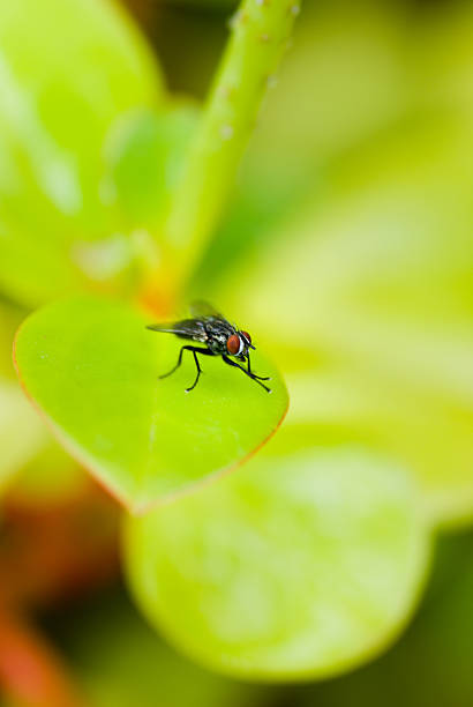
Operator: How far is it from the fly seen at column 212, row 341 over to the point at column 28, row 270? Use cm.
Robot: Best guess: 2.4 cm.
Operator: Work out how far the green leaf seen at column 284, row 563 is from the camera's viewpoint. Use cm.
Robot: It's roughly 10.3 cm from the lens.
Operator: Compute the norm of the vector from the point at column 7, row 565 to the green leaf seen at column 284, row 563. Use cm.
Robot: Approximately 3.0 cm.
Operator: Range to the fly? Use cm.
Robot: It's roughly 8.9 cm from the lens.
Operator: depth of the point at column 28, row 270
Use cm.
Robot: Approximately 10.8 cm.
